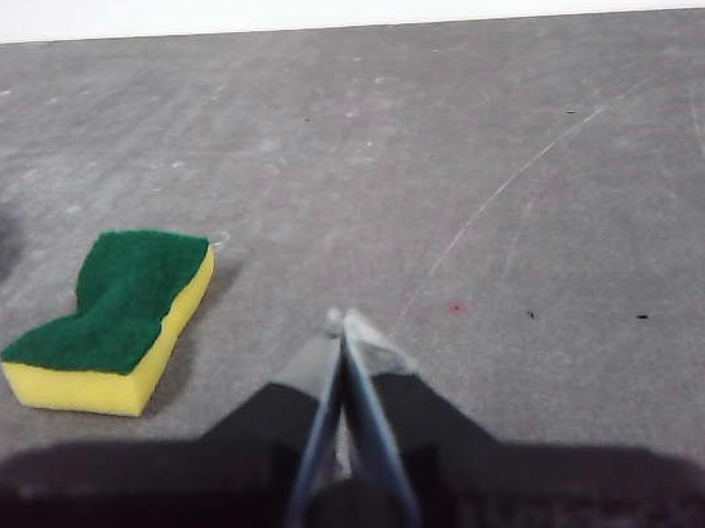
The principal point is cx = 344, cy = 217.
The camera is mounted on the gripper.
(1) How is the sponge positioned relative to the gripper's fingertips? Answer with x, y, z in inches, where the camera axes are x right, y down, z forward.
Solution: -4.2, 1.4, 4.7
